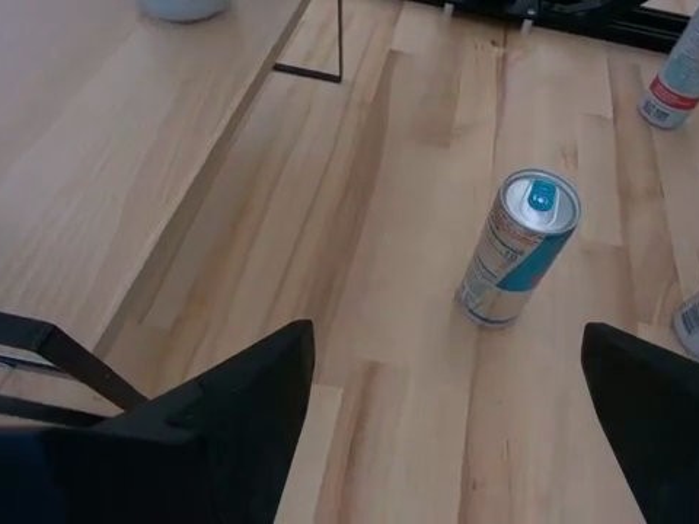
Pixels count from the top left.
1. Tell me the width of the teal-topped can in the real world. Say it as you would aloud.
five centimetres
